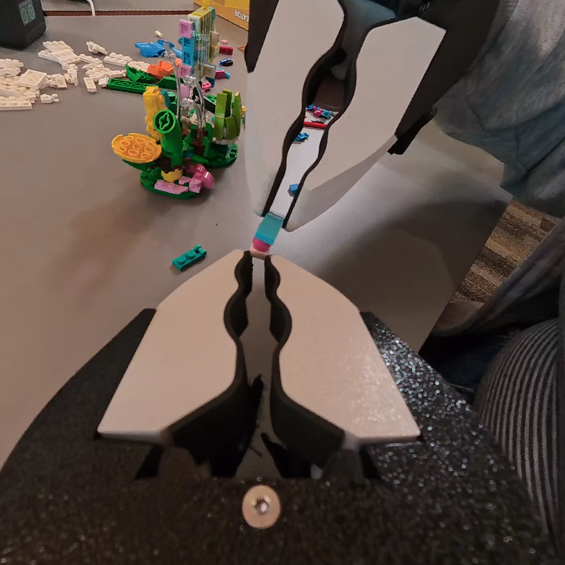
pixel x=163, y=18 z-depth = 20 inches
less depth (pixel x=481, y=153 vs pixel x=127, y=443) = pixel x=127, y=443
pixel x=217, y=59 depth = 17 inches
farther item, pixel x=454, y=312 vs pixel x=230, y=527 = pixel x=454, y=312
